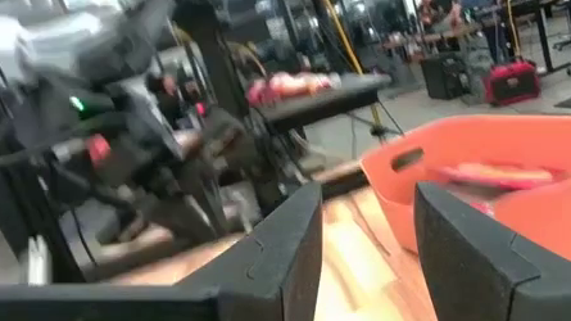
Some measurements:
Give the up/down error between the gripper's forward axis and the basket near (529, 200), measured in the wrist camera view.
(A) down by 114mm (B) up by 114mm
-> A
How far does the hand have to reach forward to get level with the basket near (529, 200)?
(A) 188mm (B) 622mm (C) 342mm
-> A
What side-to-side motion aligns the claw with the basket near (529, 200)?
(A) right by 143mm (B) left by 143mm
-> A
